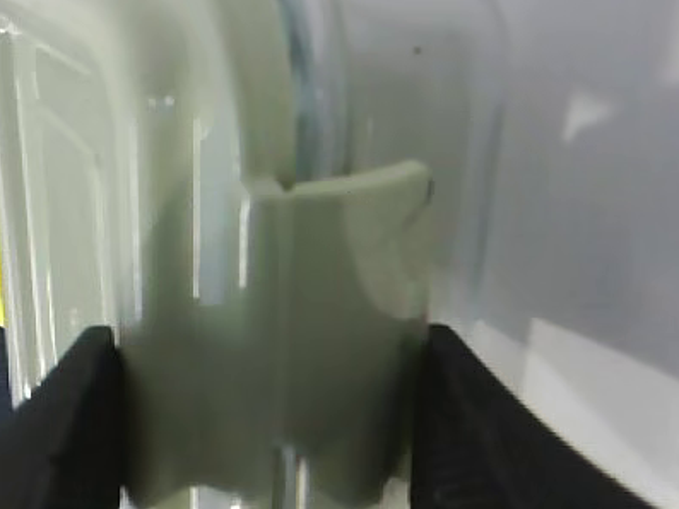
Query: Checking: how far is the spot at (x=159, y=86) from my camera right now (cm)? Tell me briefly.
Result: 8.8 centimetres from the camera.
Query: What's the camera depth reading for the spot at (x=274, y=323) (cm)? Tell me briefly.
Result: Maybe 8.8 centimetres.
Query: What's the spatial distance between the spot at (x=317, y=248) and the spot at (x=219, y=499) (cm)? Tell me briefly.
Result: Somewhere around 3.3 centimetres.
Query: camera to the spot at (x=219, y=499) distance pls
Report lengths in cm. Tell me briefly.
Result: 9.9 centimetres.
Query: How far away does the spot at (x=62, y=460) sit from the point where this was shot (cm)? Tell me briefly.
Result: Looks like 8.4 centimetres.
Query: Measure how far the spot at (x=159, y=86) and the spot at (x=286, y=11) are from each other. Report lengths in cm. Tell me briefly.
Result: Best guess: 1.6 centimetres.
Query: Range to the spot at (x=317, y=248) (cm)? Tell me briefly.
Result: 8.7 centimetres or so.
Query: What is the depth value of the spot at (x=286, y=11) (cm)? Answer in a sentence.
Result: Its depth is about 8.4 centimetres.
